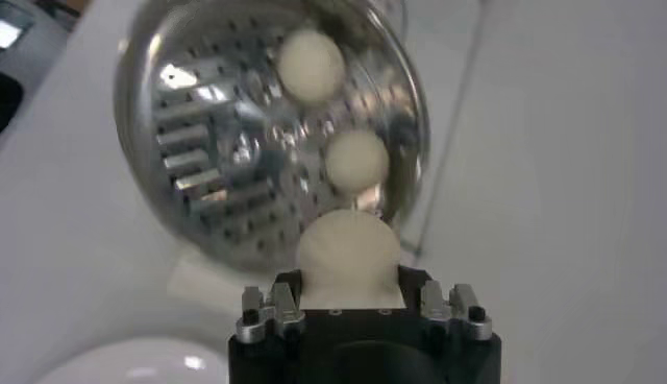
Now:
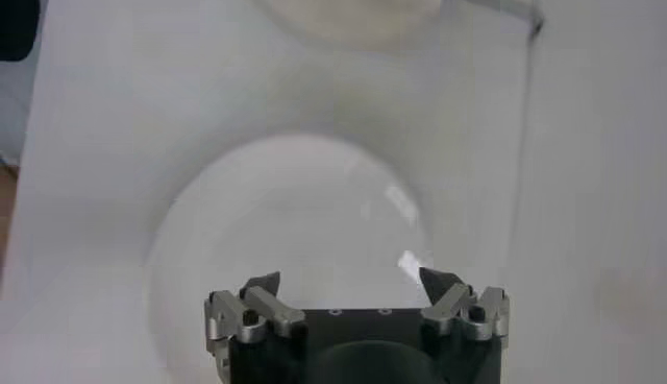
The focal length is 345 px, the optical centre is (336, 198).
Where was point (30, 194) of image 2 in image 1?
out of view
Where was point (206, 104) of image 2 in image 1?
[91, 292]
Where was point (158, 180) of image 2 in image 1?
[20, 358]
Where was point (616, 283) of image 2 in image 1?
out of view
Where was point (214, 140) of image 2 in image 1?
[88, 324]
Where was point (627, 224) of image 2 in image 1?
out of view
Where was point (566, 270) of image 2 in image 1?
out of view
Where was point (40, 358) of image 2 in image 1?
out of view
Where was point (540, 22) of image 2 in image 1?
[424, 237]
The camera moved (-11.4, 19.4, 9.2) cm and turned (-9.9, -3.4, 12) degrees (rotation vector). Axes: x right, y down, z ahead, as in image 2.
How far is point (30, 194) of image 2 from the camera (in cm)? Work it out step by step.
In image 1: out of view, so can't triangulate
Depth ≈ 30.2 cm
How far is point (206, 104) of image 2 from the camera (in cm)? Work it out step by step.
In image 1: (91, 292)
Lens distortion: small
Corrected for the turn = (91, 292) rotated by (9.9, 3.4, -12) degrees = (146, 271)
Disparity in y = 271 − 104 = 167 px
Pixels from centre = 271 − 198 = 73 px
Depth = (focal length × move down − pixels from centre × move ahead) / disparity = (345 × 19.4 − 73 × 9.2) / 167 = (6693 − 671.6) / 167 = 6021.4 / 167 = 36.1 cm
